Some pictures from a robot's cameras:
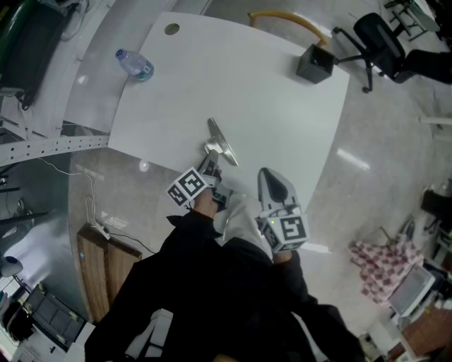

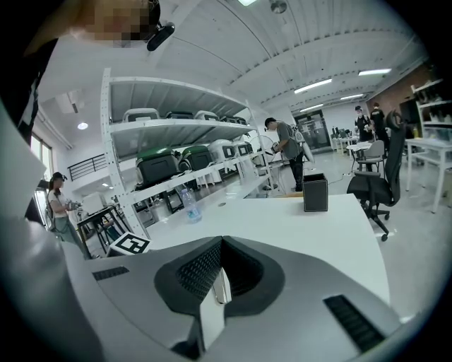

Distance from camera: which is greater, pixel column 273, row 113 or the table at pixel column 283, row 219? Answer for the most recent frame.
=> Looks like pixel column 273, row 113.
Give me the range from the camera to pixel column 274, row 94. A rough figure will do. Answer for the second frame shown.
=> About 2807 millimetres from the camera.
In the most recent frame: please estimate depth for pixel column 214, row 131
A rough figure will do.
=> Estimated at 1191 millimetres.
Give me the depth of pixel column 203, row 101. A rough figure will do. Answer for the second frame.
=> Roughly 1103 millimetres.
